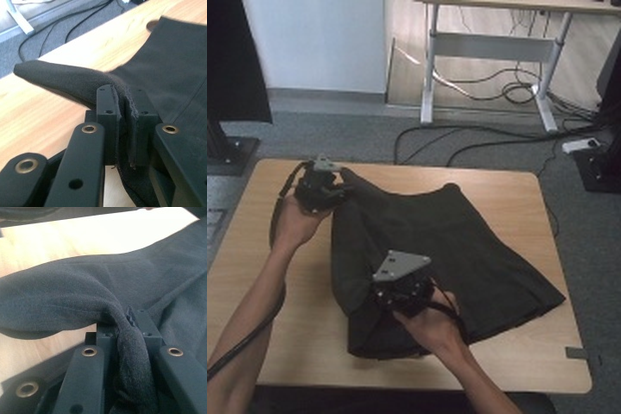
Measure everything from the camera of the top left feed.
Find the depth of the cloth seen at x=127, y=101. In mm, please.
roughly 101mm
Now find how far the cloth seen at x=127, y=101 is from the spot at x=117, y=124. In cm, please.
roughly 1.9cm
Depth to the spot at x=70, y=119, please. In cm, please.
roughly 28.1cm
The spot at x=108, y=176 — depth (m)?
roughly 0.231m
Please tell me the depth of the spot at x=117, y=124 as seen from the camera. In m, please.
roughly 0.086m
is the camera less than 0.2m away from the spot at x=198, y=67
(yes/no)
no
